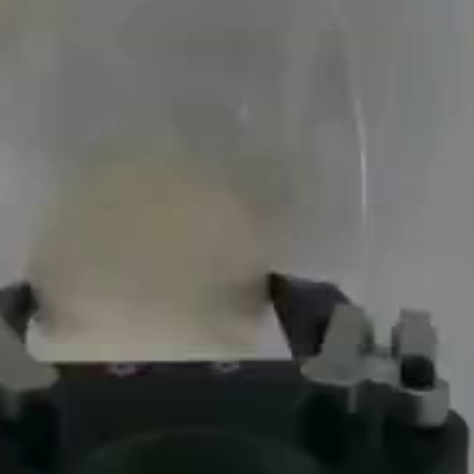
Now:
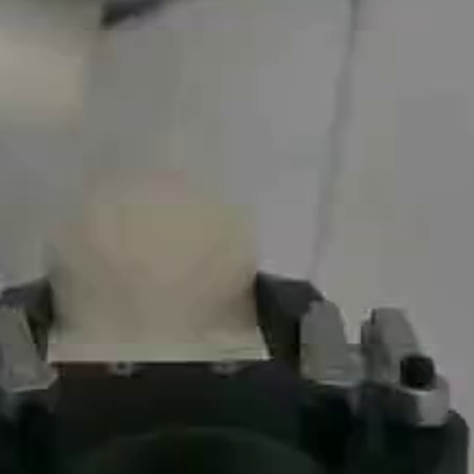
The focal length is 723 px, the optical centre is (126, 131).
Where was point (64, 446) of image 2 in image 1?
on the gripper
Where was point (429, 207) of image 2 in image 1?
out of view
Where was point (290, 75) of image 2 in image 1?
out of view
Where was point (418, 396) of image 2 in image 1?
on the gripper
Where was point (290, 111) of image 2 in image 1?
out of view
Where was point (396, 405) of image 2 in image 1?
on the gripper
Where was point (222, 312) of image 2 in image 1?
moved
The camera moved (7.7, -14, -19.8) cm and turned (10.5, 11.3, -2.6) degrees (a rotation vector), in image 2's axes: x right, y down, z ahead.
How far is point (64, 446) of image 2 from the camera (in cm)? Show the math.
In image 1: it moves with the camera, so can't triangulate
Depth by eye ≈ 11.8 cm
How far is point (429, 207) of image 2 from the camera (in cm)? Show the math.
In image 1: out of view, so can't triangulate
Depth by eye ≈ 59.7 cm
